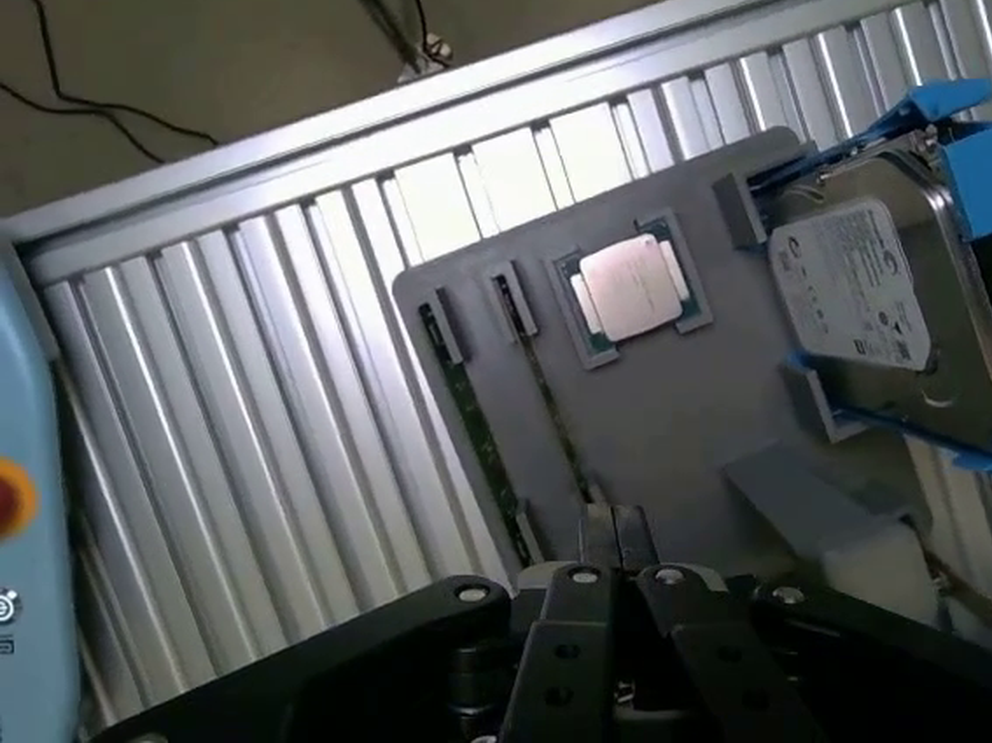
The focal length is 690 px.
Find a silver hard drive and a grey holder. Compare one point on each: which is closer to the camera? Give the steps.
Silver hard drive: pixel (873, 291), depth ≈ 23.3 cm
Grey holder: pixel (700, 429), depth ≈ 33.1 cm
Depths: 23.3 < 33.1
Closer: silver hard drive
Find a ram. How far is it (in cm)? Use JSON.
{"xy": [478, 429], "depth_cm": 31.6}
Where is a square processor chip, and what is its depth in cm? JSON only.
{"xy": [630, 287], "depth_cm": 31.5}
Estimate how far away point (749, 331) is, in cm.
32.9
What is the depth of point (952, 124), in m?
0.182
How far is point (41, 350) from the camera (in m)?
0.305
